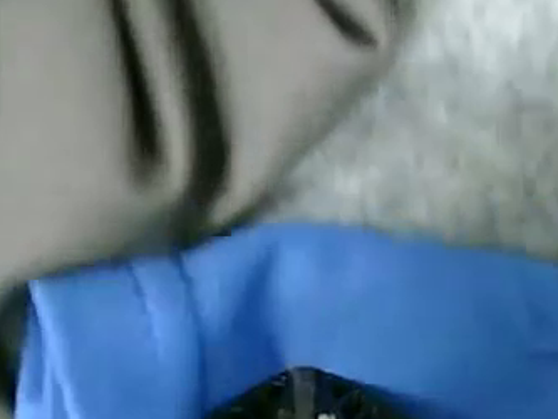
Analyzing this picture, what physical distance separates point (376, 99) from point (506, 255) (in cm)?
3.1

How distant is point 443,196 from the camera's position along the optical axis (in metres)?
0.107

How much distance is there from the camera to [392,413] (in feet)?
0.360

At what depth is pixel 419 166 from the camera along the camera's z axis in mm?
105

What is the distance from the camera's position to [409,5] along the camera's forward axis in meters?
0.096

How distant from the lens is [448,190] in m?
0.106

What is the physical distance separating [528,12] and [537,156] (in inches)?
0.76

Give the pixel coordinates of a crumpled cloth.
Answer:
(81, 76)

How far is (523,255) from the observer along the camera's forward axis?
0.110m

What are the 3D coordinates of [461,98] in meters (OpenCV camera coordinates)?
(0.024, -0.015, 0.100)

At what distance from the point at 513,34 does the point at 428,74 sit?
0.038 ft

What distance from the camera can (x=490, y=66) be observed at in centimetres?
9.8

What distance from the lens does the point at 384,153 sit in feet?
0.344

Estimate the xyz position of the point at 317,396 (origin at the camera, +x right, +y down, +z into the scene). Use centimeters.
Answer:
(0.6, 3.0, 11.9)
